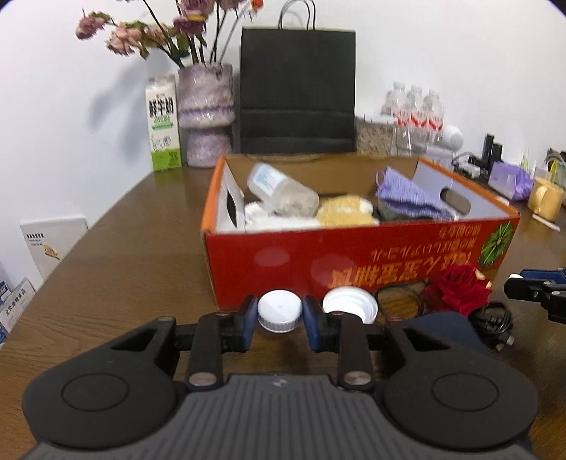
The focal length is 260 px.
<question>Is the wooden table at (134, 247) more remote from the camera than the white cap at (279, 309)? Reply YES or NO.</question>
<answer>YES</answer>
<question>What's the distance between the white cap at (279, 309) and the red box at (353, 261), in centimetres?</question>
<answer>8.5 centimetres</answer>
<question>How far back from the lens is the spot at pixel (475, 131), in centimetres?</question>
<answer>68.1 centimetres</answer>
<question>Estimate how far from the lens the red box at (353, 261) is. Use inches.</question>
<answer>7.7 inches</answer>
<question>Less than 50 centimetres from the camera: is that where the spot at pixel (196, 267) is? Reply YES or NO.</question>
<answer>YES</answer>
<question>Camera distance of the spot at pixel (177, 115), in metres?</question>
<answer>0.553 metres</answer>
